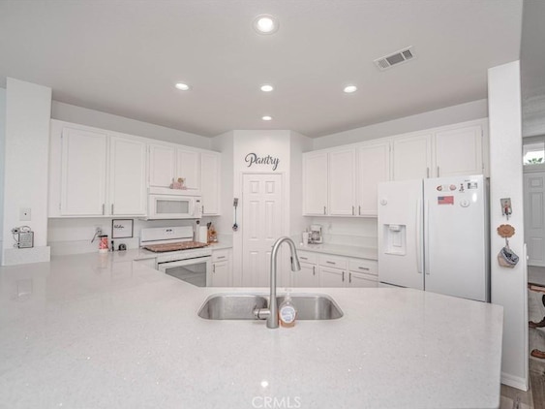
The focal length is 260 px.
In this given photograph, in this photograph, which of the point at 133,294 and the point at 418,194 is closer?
the point at 133,294

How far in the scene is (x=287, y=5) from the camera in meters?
1.52

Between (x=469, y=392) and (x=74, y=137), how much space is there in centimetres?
343

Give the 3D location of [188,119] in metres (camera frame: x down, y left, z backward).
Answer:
(-1.10, 1.09, -3.42)

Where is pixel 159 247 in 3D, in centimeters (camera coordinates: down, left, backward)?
(53, 139, -324)

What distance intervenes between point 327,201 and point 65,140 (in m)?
3.11

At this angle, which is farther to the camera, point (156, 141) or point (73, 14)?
point (156, 141)

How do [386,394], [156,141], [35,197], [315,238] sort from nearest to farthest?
[386,394]
[35,197]
[156,141]
[315,238]

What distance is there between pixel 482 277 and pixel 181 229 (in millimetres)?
3402

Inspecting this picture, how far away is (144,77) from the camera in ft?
7.60

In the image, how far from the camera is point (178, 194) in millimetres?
3479

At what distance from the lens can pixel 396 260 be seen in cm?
267

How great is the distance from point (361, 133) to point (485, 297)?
2.41m

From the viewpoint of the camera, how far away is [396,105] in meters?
2.92

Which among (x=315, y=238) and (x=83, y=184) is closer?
(x=83, y=184)

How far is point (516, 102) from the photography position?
206 cm

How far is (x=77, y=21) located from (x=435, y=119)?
3.44m

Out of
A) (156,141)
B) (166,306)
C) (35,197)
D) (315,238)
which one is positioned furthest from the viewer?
(315,238)

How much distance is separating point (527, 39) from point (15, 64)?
13.0 feet

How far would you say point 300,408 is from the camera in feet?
2.22

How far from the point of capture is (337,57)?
203cm

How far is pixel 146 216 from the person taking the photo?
10.5 feet

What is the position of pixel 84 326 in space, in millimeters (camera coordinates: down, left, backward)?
(514, 795, -1116)
